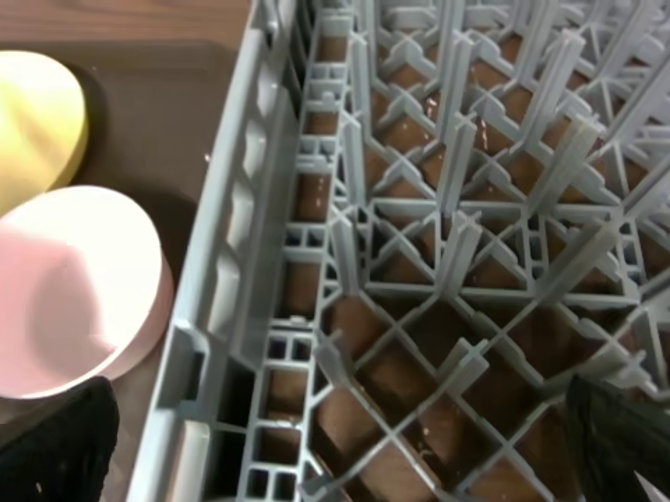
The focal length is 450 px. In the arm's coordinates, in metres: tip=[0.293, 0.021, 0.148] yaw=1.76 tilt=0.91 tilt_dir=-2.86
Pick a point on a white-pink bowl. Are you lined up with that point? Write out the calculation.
White-pink bowl: at (60, 294)
Spot straight below the gripper: (365, 453)
Gap right in the picture ≈ -0.189 m
Gap up in the picture ≈ 0.089 m
Picture right, in the arm's axes = (cos(yaw), sin(yaw)) = (cos(1.76), sin(1.76)) = (-0.188, 0.982)
Picture up, in the arm's axes = (-sin(yaw), cos(yaw)) = (-0.982, -0.188)
Move = gap right × picture right + gap up × picture up = -0.189 × (-0.188, 0.982) + 0.089 × (-0.982, -0.188) = (-0.052, -0.202) m
New position = tip + move = (0.293, 0.021) + (-0.052, -0.202) = (0.241, -0.181) m
Length of the move = √((-0.052)² + (-0.202)²) = 0.209 m
Lined up (within 0.02 m)? 0.209 ≥ 0.02, so no
